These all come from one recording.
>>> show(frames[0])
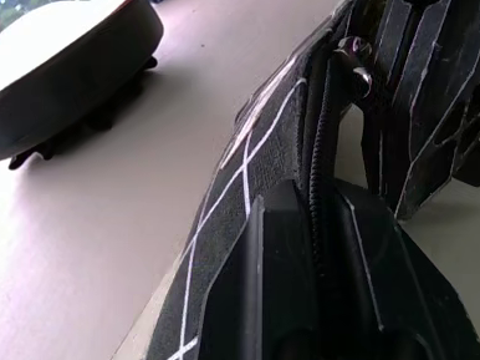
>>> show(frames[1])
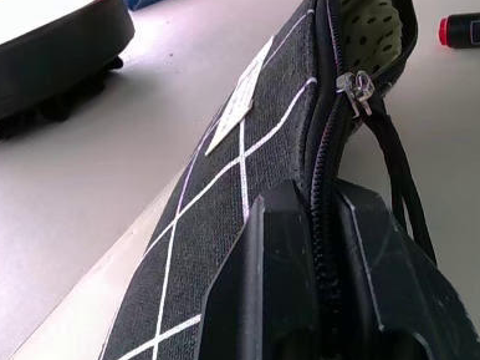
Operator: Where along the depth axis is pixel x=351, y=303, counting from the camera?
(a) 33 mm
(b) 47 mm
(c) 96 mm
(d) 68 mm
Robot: (d) 68 mm
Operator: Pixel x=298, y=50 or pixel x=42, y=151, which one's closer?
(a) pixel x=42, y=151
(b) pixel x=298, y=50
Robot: (b) pixel x=298, y=50
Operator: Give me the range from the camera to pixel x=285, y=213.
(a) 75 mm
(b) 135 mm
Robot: (a) 75 mm
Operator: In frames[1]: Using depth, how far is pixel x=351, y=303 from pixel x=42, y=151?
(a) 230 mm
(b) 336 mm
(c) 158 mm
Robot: (b) 336 mm
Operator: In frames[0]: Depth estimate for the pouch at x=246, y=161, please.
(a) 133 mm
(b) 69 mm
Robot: (a) 133 mm
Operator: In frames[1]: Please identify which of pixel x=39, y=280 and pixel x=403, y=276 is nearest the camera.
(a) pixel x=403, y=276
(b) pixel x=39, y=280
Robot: (a) pixel x=403, y=276
